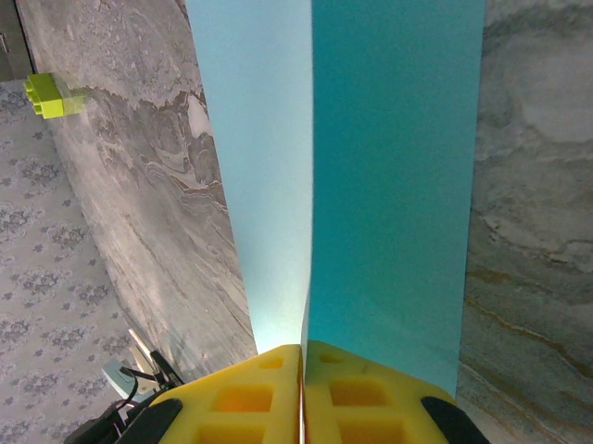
> How far does the camera sit from the point at <324, 246>?
(A) 102 millimeters
(B) 211 millimeters
A
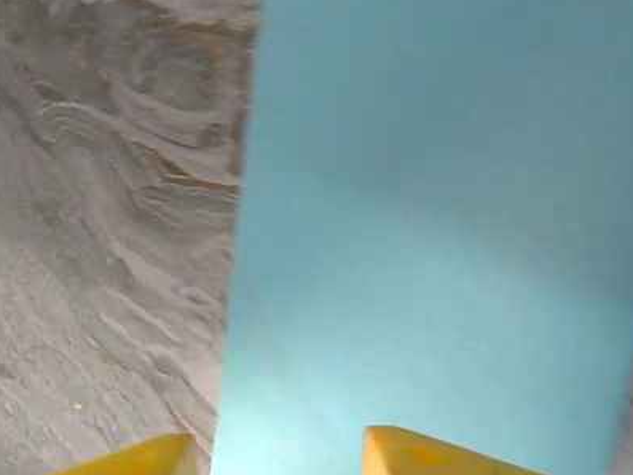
> How far does the camera sit from the point at <469, 434>?
(A) 149 millimeters
(B) 106 millimeters
A
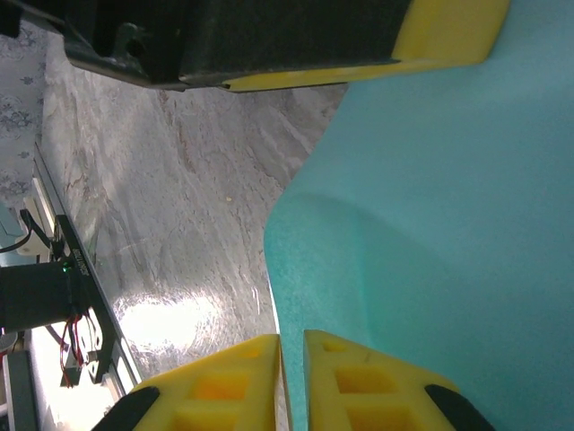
> How far does the camera sit from the point at <146, 157>?
(A) 234 millimeters
(B) 146 millimeters
A
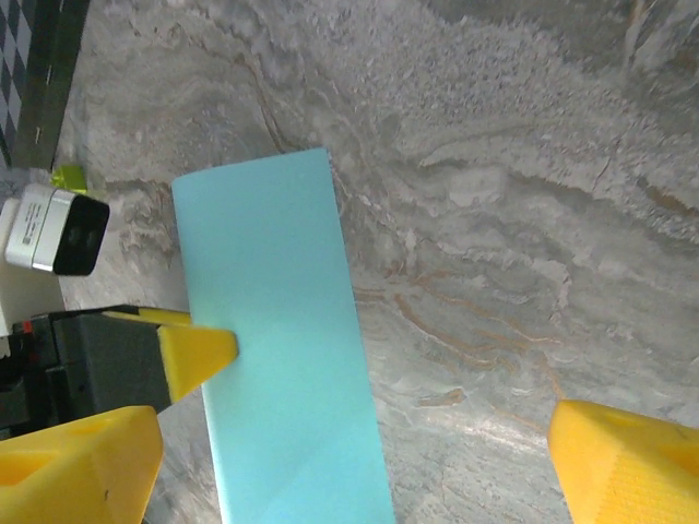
> How far does the camera sit from the point at <115, 37>?
(A) 374 millimeters
(B) 565 millimeters
(C) 248 millimeters
(D) 852 millimeters
A
